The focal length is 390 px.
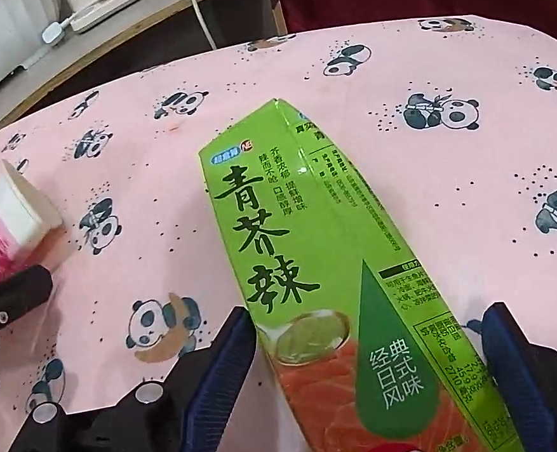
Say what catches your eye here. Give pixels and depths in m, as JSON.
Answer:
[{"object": "green box", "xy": [342, 296], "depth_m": 0.109}, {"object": "table", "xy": [494, 181], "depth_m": 0.133}]

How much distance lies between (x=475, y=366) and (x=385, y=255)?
0.042 m

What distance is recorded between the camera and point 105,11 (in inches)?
20.29

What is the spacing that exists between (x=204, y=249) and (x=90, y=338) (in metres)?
0.067

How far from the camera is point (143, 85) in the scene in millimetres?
269

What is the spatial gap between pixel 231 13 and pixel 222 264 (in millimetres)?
494

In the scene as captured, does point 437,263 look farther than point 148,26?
No

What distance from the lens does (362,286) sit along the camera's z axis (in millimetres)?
109

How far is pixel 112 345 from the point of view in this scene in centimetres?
15.0

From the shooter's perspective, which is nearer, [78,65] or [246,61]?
[246,61]

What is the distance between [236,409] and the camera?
120 mm

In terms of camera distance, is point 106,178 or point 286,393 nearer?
point 286,393

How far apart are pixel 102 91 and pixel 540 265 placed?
323 mm

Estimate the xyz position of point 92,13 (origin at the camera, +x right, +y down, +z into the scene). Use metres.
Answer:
(-0.315, -0.322, 0.509)

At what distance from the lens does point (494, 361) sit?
90 millimetres

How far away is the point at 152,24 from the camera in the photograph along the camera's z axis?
0.473m

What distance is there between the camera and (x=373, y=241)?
11.7cm

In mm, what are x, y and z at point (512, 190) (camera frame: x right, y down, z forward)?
(86, -13, 128)
